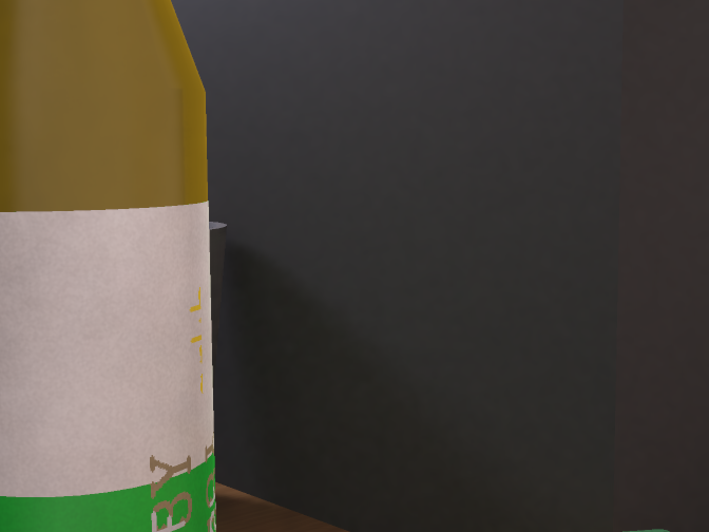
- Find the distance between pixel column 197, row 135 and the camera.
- 0.218 m
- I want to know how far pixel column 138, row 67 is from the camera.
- 0.202 m
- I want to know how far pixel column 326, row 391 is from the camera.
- 0.356 m
